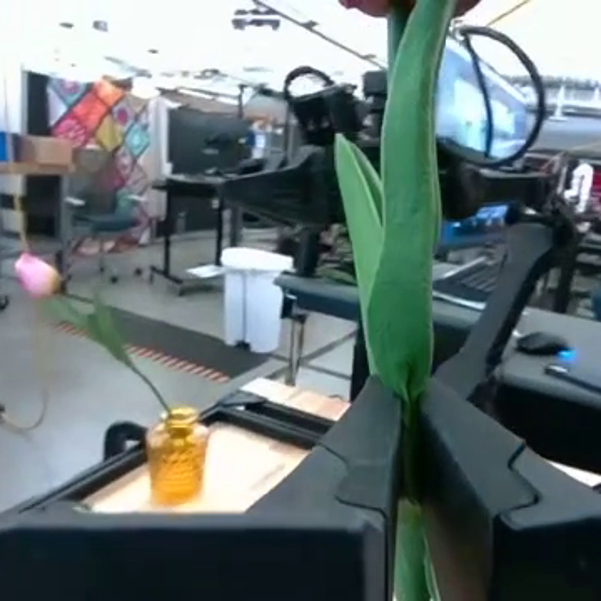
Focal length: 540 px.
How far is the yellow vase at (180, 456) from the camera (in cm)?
61.6
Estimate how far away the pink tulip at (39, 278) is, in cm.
57.4
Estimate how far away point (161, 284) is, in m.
5.133
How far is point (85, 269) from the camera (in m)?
5.295
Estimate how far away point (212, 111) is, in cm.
514.1
